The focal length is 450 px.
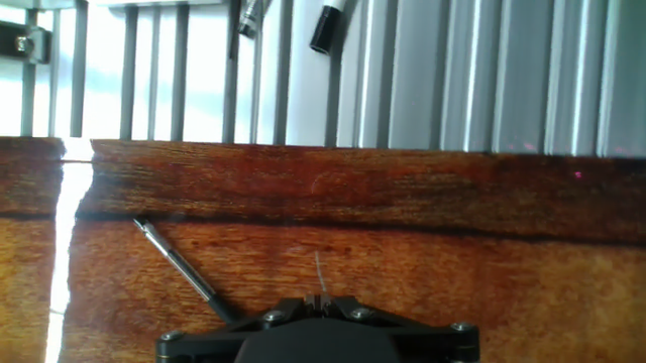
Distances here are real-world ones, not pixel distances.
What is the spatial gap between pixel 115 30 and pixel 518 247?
13.72 inches

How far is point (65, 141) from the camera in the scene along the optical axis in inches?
13.98

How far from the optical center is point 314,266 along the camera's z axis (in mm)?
351

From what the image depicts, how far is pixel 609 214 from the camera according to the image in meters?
0.340

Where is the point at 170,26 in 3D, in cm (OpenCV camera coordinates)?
(-12.0, -11.6, 35.1)

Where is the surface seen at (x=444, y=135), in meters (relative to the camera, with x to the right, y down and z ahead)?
(0.090, -0.032, 0.345)

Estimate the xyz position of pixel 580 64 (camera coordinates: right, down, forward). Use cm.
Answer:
(18.9, -8.4, 33.9)

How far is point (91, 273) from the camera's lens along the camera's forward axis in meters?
0.358

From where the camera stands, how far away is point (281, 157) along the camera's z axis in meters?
0.349

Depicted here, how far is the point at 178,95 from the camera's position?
1.157 ft

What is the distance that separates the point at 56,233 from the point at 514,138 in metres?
0.360

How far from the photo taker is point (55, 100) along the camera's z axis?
0.356 metres

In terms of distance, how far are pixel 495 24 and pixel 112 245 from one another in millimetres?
336

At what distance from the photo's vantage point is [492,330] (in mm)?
346

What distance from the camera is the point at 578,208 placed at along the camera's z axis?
34.1cm

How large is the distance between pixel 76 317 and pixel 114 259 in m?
0.056

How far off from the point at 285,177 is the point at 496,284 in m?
0.179

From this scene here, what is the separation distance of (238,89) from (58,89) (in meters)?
0.141
